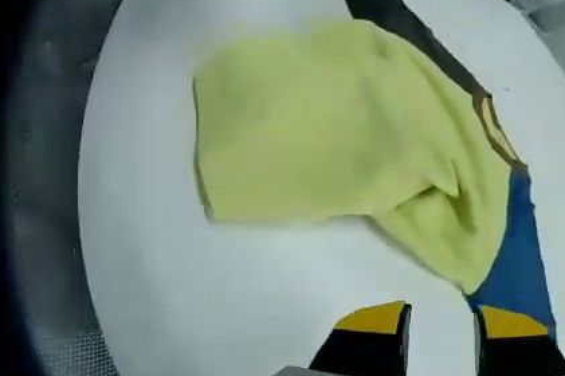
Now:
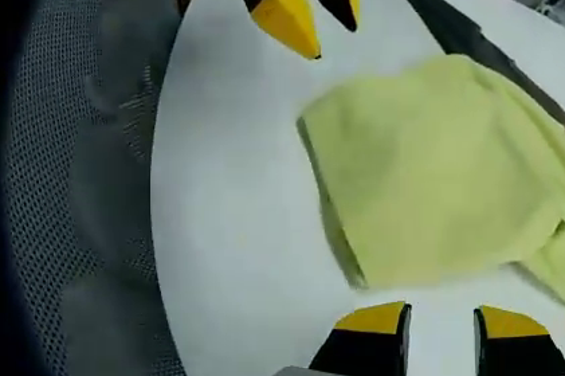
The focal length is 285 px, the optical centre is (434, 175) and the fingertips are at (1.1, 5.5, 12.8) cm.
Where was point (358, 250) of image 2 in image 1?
[210, 186]
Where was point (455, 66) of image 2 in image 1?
[355, 29]
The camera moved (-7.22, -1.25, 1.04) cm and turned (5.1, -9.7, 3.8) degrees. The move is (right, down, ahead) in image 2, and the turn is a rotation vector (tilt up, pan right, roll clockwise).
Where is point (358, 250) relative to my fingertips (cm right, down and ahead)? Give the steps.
Same point in image 1: (210, 186)
Lens distortion: too large to triangulate
Depth by eye ~ 14.3 cm
Right of the camera ~ -4.0 cm
Down from the camera ~ 4.0 cm
Offset = (right, down, depth) - fingertips = (-4.0, 4.0, 14.3) - (1.1, 5.5, 12.8) = (-5.1, -1.5, 1.5) cm
If I closed now, would that point be between the fingertips? no
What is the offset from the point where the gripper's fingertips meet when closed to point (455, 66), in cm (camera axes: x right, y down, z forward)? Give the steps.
Same point in image 1: (355, 29)
Lens distortion: too large to triangulate
Depth by eye ~ 30.2 cm
Right of the camera ~ 2.4 cm
Down from the camera ~ -12.2 cm
Offset = (right, down, depth) - fingertips = (2.4, -12.2, 30.2) - (1.1, 5.5, 12.8) = (1.3, -17.7, 17.4) cm
If I closed now, would that point be between the fingertips? no
